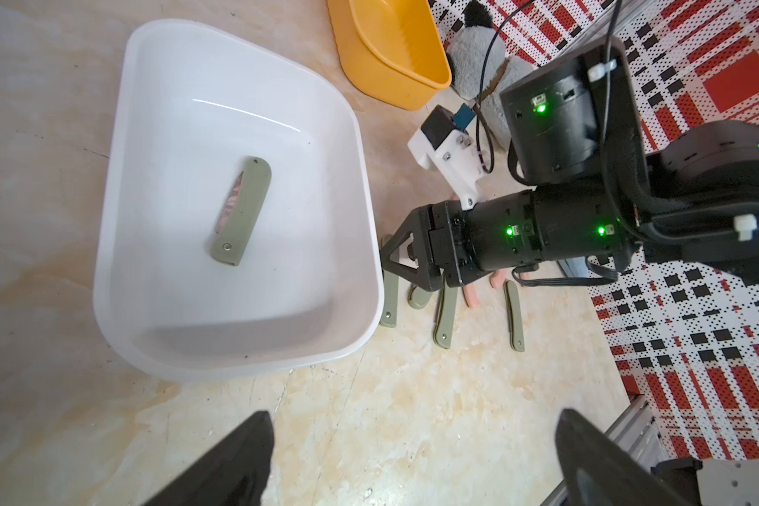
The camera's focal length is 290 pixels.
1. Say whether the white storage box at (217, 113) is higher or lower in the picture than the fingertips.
higher
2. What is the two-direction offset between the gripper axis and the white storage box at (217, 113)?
left 179 millimeters; up 78 millimeters
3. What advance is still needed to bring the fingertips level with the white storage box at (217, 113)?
236 millimeters
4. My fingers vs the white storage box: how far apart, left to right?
left 179 millimeters
